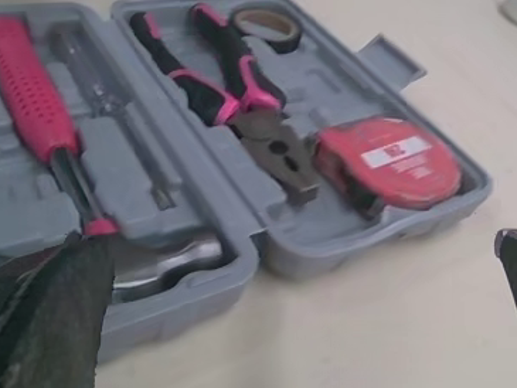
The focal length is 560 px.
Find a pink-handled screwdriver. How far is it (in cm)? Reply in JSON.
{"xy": [46, 126], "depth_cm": 22.2}
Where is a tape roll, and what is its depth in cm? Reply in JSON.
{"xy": [268, 26], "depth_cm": 35.0}
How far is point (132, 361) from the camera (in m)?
0.179
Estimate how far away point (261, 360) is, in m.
0.190
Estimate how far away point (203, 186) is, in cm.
21.8
